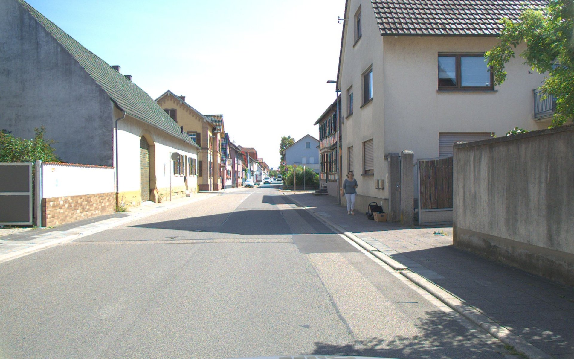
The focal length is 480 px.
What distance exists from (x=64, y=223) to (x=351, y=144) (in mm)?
12379

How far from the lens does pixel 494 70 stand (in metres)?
5.48

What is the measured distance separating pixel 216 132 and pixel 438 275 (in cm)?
5933

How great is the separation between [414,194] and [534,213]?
9046 mm

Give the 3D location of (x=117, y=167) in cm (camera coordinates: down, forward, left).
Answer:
(-39, 2167, 782)

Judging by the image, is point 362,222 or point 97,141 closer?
point 362,222

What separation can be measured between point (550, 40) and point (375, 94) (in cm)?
1236

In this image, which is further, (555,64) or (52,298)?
(52,298)

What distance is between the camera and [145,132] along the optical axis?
27293mm

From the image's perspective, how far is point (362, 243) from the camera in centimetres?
1116

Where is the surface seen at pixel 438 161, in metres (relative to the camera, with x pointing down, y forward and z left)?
(-0.41, 14.09, -4.29)

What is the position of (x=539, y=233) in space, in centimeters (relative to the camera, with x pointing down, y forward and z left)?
(80, 713, -367)

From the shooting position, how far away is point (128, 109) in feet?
77.2

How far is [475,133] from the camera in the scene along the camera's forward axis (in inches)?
651

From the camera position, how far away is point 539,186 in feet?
23.4

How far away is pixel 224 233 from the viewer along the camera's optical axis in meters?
13.4

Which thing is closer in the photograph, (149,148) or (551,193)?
(551,193)

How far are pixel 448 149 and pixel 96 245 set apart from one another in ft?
37.4

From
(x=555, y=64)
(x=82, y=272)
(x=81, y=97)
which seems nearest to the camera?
(x=555, y=64)

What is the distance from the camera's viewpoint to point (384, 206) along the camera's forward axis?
16261 mm

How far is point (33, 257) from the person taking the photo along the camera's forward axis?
391 inches

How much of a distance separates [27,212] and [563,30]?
14.8 meters

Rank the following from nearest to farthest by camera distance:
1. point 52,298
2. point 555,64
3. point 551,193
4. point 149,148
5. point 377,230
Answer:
point 555,64, point 52,298, point 551,193, point 377,230, point 149,148
